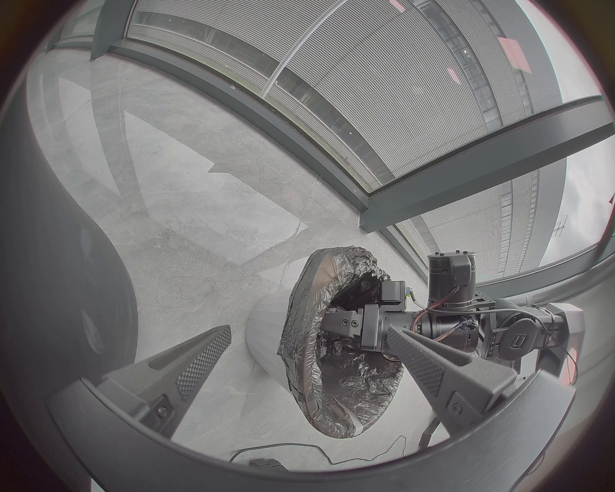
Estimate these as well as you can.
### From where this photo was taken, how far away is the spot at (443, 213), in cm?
67.1

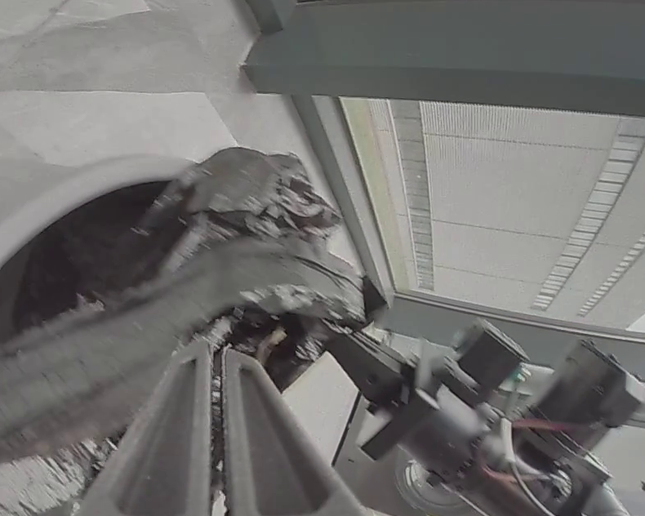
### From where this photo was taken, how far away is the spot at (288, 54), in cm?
52.9

